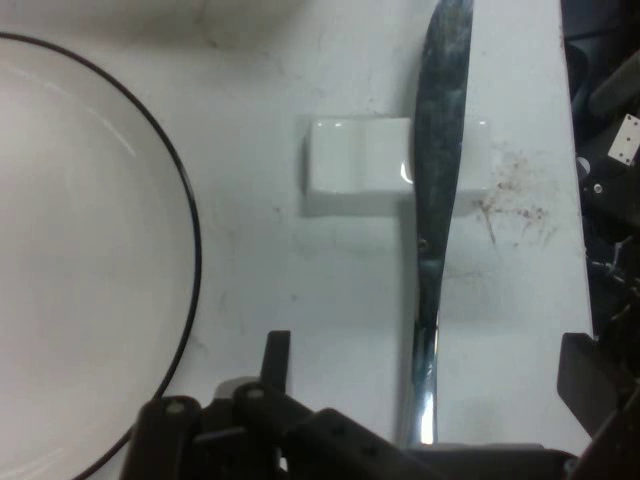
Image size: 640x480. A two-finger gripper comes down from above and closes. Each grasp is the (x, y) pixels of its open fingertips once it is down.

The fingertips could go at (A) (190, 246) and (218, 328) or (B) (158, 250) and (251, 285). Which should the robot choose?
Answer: B

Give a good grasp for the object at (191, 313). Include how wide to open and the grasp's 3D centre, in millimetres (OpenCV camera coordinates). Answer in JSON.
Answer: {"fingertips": [[172, 275], [238, 280]], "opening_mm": 26, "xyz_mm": [-45, 15, 234]}

